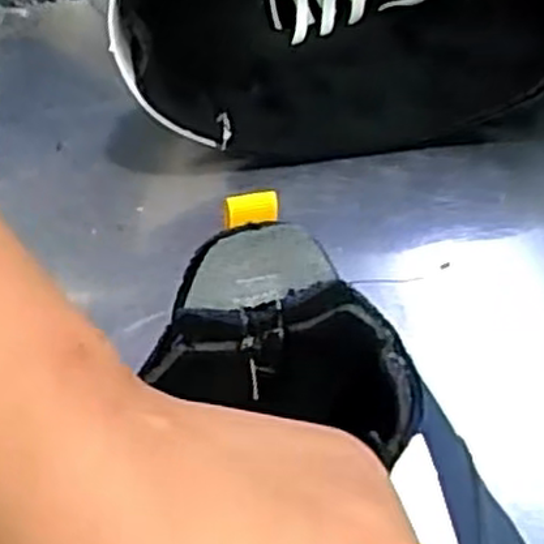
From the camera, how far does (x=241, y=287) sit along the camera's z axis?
27.5cm

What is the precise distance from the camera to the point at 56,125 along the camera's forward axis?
42.9 centimetres

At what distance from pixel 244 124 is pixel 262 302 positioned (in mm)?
143

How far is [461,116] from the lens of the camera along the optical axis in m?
0.41

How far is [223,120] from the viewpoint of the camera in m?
0.39

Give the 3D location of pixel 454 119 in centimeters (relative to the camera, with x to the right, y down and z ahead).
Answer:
(8.5, -7.1, 41.6)

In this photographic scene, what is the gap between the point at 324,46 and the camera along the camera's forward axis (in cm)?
42.0

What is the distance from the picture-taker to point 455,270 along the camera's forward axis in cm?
54.5

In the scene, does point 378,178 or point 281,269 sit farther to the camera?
point 378,178

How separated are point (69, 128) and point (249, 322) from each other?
194mm

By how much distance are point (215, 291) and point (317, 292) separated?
1.29 inches

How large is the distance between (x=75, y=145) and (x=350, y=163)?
13.4 centimetres

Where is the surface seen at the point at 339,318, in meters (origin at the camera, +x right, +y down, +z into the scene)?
(0.021, 0.014, 0.278)

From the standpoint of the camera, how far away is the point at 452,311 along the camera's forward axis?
0.55m

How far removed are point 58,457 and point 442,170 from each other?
0.971 ft

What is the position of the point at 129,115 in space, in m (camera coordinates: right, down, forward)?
(-0.072, -0.079, 0.436)

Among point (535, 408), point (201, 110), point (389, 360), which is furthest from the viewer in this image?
point (535, 408)

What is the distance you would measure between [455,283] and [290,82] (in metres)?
0.19

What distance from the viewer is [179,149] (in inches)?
16.38

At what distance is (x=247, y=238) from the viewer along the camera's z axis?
10.54 inches

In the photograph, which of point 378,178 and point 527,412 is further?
point 527,412

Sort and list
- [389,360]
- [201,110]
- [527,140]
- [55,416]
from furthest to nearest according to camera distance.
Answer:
[527,140]
[201,110]
[389,360]
[55,416]

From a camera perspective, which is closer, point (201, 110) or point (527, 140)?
point (201, 110)
